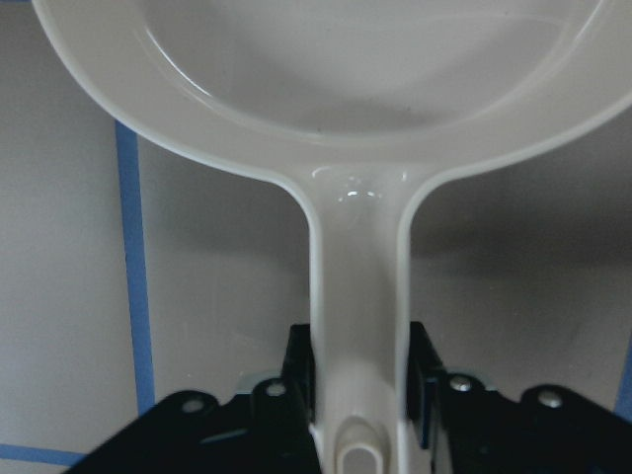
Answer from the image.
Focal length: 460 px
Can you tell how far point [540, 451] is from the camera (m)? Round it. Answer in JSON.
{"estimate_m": 0.09}
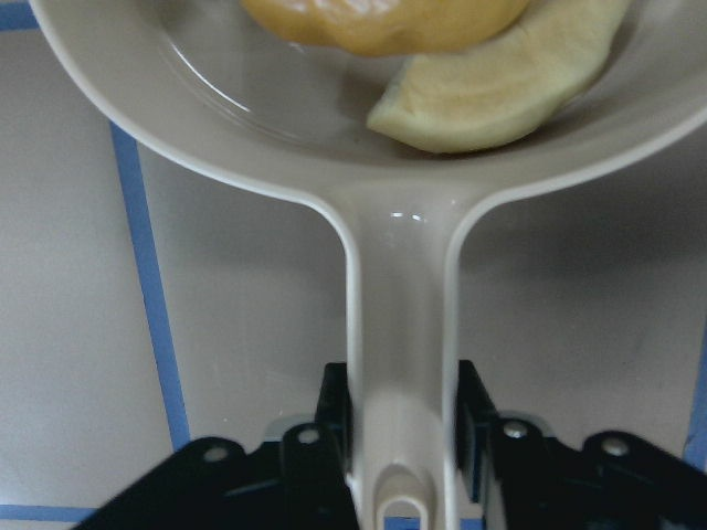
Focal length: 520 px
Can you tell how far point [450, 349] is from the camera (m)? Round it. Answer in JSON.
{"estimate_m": 0.14}
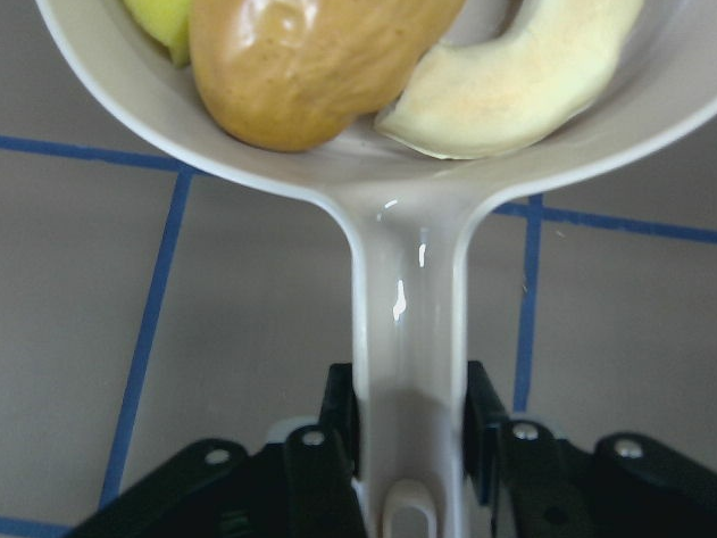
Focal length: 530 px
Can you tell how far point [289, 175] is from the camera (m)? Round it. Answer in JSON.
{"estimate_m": 0.15}
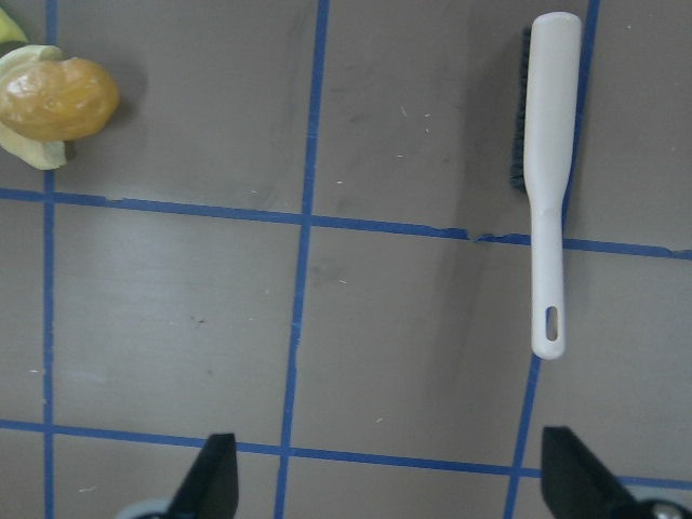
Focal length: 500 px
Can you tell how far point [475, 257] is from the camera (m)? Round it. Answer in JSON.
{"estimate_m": 0.48}
